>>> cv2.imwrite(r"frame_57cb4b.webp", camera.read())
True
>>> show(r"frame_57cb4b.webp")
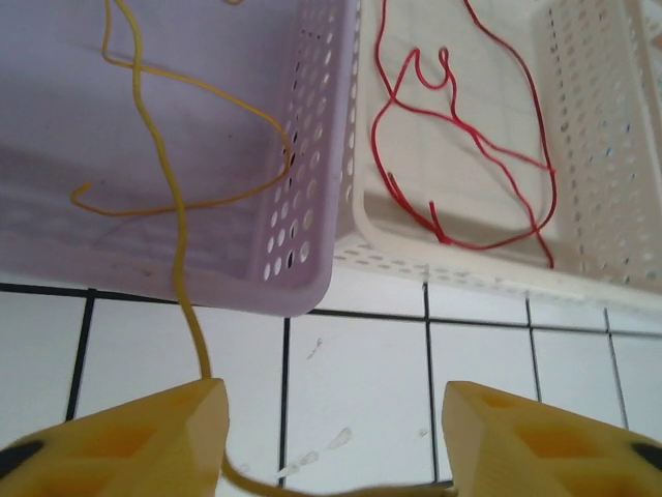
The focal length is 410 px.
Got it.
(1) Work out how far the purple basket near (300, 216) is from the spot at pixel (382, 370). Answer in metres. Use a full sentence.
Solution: As the crow flies, the purple basket near (300, 216) to the spot at pixel (382, 370) is 0.119 metres.
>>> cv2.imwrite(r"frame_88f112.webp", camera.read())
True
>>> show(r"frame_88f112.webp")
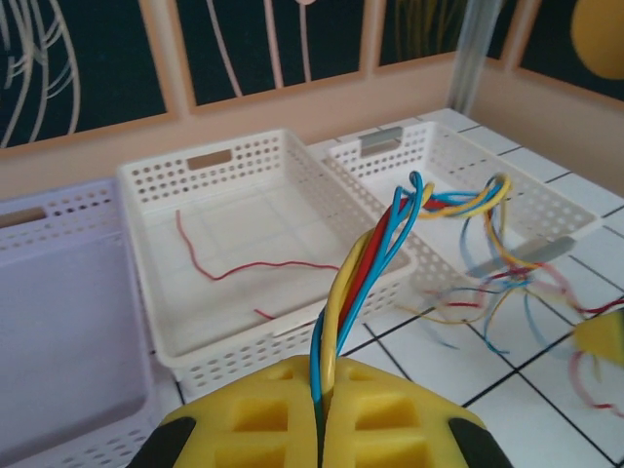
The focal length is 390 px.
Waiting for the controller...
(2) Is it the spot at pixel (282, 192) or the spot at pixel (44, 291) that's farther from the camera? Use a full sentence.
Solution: Comparing the spot at pixel (44, 291) and the spot at pixel (282, 192), the more distant object is the spot at pixel (282, 192).
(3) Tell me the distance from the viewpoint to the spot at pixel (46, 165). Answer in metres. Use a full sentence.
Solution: The z-distance from the camera to the spot at pixel (46, 165) is 0.524 metres.
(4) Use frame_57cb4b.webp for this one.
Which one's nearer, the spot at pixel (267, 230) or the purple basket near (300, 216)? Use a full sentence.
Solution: Out of the spot at pixel (267, 230) and the purple basket near (300, 216), closest to the camera is the purple basket near (300, 216).
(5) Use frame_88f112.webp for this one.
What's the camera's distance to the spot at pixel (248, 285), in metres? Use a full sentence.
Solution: The scene depth at the spot at pixel (248, 285) is 0.461 metres.
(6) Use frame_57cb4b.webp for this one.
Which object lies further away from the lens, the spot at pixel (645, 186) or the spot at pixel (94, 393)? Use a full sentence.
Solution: Of the two, the spot at pixel (645, 186) and the spot at pixel (94, 393), the farther is the spot at pixel (645, 186).
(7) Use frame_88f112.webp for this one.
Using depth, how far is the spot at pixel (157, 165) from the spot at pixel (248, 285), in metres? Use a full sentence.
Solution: In the real scene, the spot at pixel (157, 165) and the spot at pixel (248, 285) are separated by 0.224 metres, point to point.
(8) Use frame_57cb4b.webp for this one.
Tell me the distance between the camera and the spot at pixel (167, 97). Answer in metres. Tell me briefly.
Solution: The depth of the spot at pixel (167, 97) is 0.233 metres.
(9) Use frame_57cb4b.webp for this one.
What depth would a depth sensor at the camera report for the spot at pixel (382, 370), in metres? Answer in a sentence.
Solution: The camera's distance to the spot at pixel (382, 370) comes out to 0.251 metres.
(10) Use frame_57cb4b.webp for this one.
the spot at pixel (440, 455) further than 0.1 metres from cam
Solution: Yes.
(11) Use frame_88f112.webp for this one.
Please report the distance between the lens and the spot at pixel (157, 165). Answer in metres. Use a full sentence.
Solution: The picture puts the spot at pixel (157, 165) at a depth of 0.537 metres.
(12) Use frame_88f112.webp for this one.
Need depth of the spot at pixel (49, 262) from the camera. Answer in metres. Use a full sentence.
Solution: From where the picture was taken, the spot at pixel (49, 262) is about 0.488 metres away.
